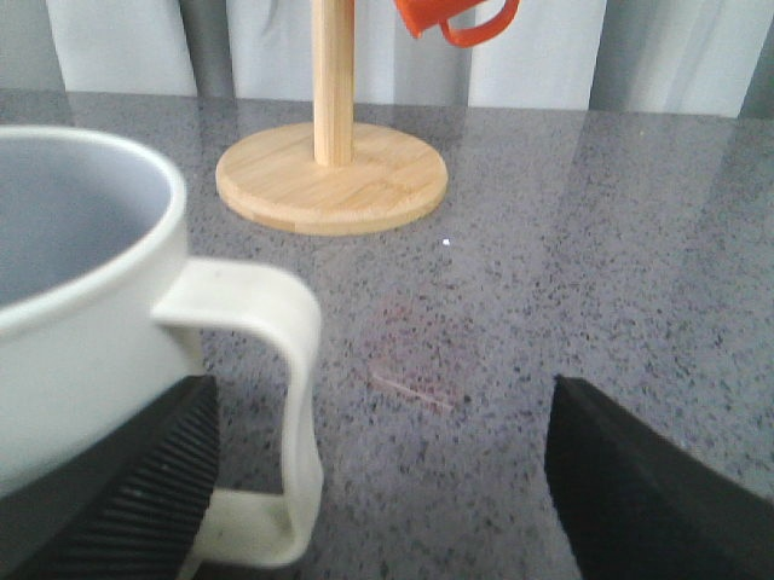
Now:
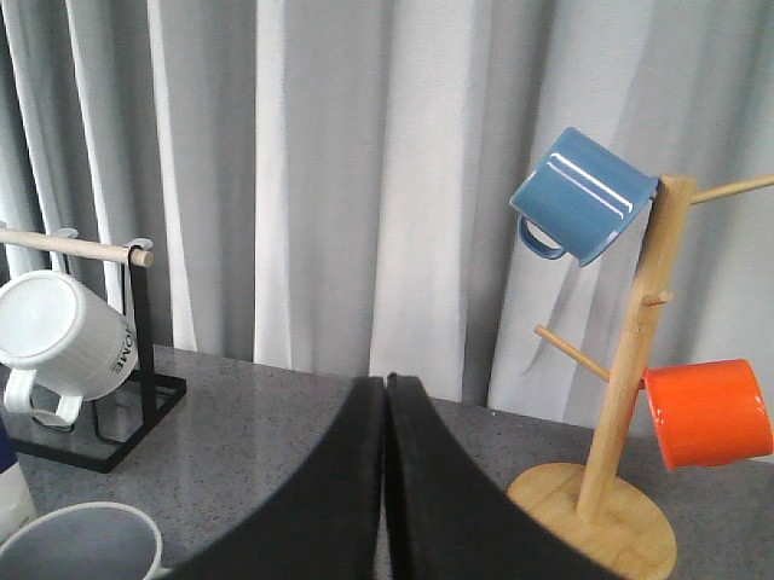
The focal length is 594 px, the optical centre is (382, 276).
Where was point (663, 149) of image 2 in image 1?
out of view
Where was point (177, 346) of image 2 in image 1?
out of view
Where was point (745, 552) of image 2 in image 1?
[538, 179]
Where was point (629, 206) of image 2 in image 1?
out of view
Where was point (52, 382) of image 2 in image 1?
out of view
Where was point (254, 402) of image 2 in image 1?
out of view
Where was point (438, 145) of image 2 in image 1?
out of view
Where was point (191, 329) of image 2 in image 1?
out of view
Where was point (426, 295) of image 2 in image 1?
out of view
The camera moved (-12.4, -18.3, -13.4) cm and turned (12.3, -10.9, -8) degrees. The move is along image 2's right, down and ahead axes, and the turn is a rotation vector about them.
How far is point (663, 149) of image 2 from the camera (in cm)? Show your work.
Same point in image 1: out of view, so can't triangulate
Estimated depth ≈ 51.8 cm
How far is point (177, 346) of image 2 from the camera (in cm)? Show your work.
Same point in image 1: out of view, so can't triangulate
Estimated depth ≈ 71.2 cm
